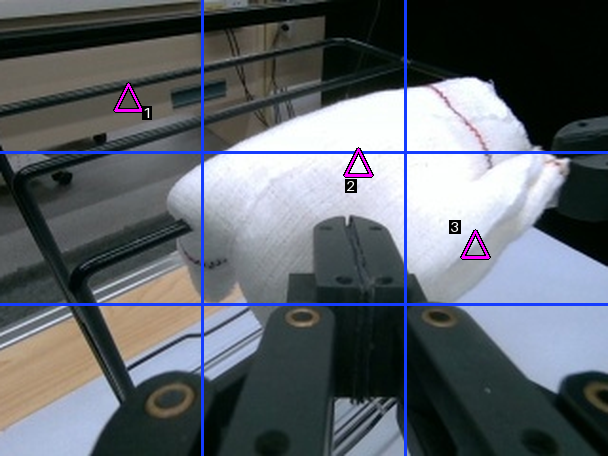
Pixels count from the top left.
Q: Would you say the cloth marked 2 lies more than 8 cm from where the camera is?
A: Yep
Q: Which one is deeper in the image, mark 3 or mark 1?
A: Mark 1
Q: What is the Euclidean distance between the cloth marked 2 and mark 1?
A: 137 cm
